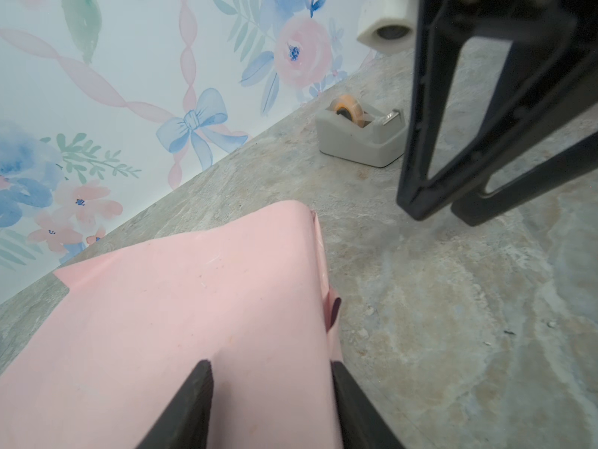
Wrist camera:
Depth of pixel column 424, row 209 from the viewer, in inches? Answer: 4.5 in
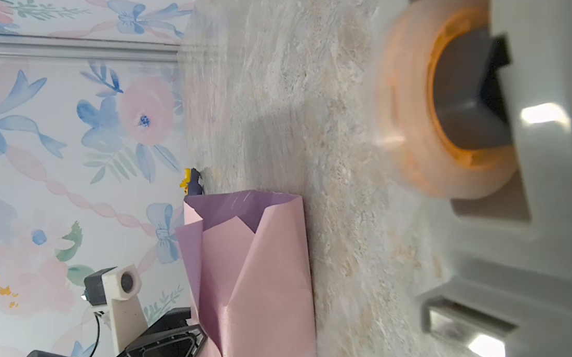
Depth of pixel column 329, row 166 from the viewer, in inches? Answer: 9.3 in
